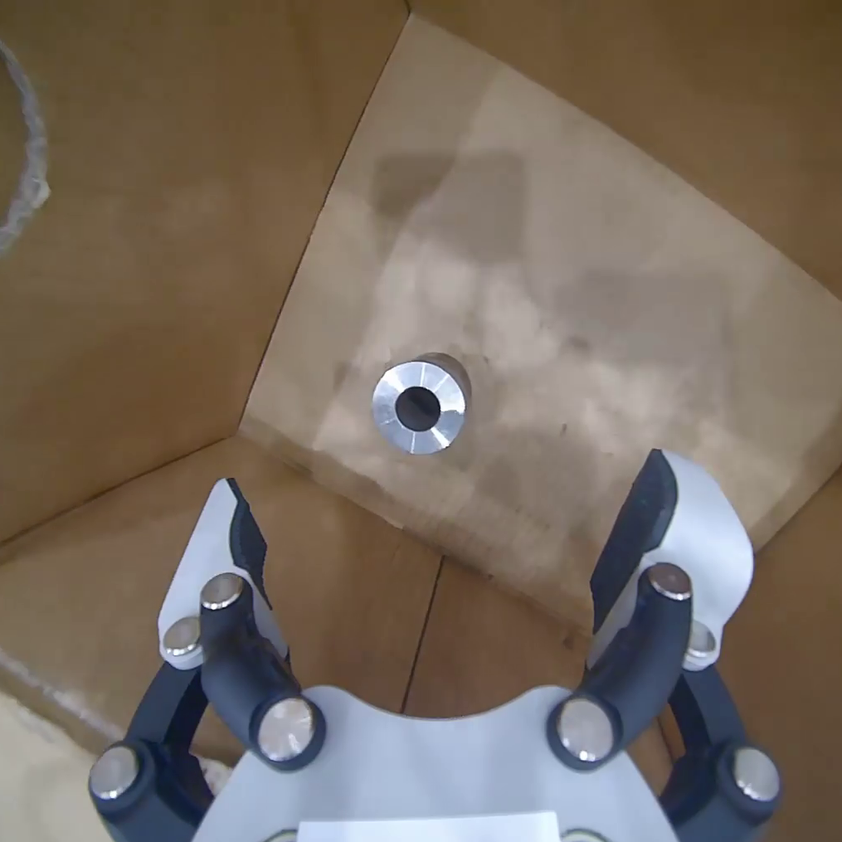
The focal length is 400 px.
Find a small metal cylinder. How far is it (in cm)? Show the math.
Position in the image: (421, 407)
Endpoints: (421, 356), (421, 454)
Apparent span = 454 - 356 = 98 px
Physical span: about 4.1 cm
Depth = focal length * physical span / apparent span = 400 * 4.1 / 98 = 16.7 cm
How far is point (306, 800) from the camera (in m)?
0.049
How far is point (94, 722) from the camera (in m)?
0.100
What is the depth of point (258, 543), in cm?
10.1
